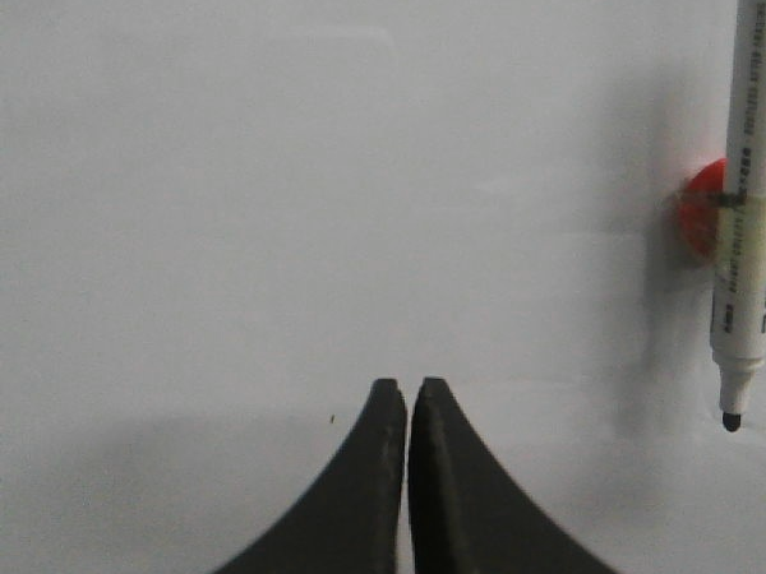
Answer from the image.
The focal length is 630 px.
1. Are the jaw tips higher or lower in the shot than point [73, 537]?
Higher.
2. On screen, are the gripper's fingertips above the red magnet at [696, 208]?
No.
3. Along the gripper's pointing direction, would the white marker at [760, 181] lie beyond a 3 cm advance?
Yes.
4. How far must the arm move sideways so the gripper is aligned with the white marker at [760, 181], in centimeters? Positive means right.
8.3
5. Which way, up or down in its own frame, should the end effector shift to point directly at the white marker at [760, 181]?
up
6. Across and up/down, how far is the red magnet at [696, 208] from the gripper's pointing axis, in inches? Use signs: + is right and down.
(3.1, -0.8)
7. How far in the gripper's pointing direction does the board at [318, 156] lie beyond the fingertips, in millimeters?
74
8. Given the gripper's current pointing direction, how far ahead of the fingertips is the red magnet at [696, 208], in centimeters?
6.4
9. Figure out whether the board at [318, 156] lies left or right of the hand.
left
